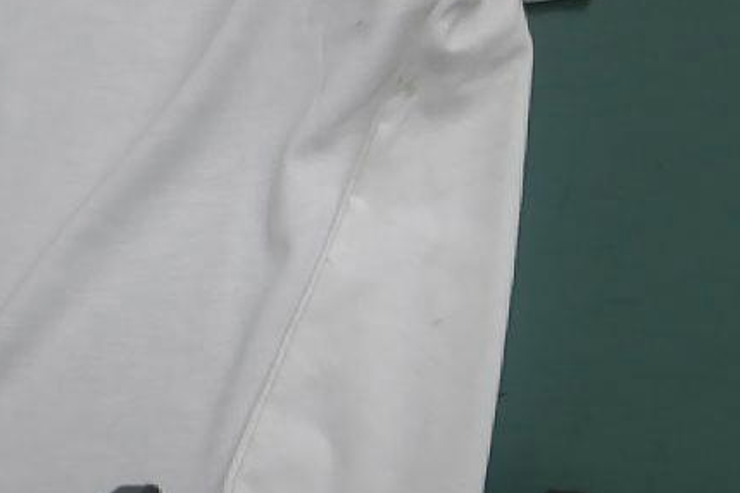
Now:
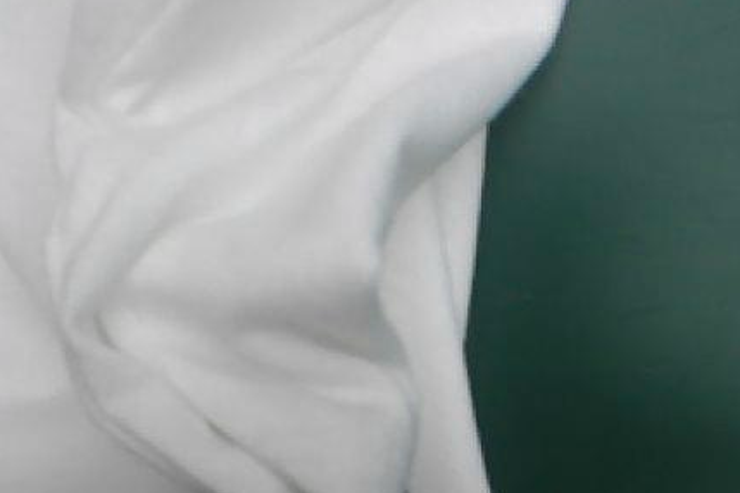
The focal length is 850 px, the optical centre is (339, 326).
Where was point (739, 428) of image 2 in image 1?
[606, 455]
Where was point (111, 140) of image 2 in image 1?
[331, 323]
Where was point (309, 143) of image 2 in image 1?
[420, 325]
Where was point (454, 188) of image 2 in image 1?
[478, 348]
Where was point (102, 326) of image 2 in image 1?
[328, 398]
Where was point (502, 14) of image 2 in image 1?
[496, 280]
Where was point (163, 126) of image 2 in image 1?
[355, 318]
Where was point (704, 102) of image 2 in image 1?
[578, 317]
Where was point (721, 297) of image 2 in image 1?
[593, 396]
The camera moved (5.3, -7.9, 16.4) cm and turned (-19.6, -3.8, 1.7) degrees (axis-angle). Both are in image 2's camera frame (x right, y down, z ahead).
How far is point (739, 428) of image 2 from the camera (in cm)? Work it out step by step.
Same point in image 1: (606, 455)
Lens distortion: small
Corrected for the turn = (606, 455) rotated by (19.6, 3.8, -1.7) degrees = (672, 152)
Disparity in y = 152 - 428 = -276 px
Pixels from centre = 152 - 326 = -174 px
Depth = (focal length * move down - pixels from centre * move ahead) / disparity = (850 * (-7.9) - (-174) * 16.4) / (-276) = (-6715 - (-2853.6)) / (-276) = -3861.4 / (-276) = 14.0 cm
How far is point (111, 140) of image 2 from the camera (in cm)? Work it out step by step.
Same point in image 1: (331, 323)
Lens distortion: small
Corrected for the turn = (331, 323) rotated by (19.6, 3.8, -1.7) degrees = (385, 19)
Disparity in x = 385 - 111 = 274 px
Pixels from centre = 385 - 339 = 46 px
Depth = (focal length * move right - pixels from centre * move ahead) / disparity = (850 * 5.3 - 46 * 16.4) / 274 = (4505 - 754.4) / 274 = 3750.6 / 274 = 13.7 cm
